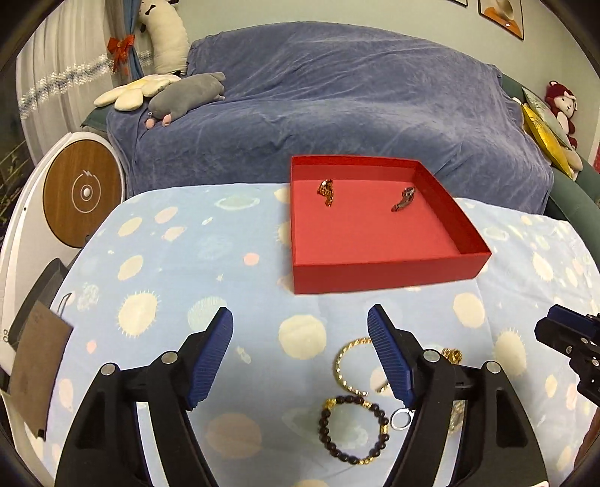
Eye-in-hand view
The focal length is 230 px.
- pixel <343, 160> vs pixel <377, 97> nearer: pixel <343, 160>
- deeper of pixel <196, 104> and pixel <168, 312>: pixel <196, 104>
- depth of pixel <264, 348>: 8 inches
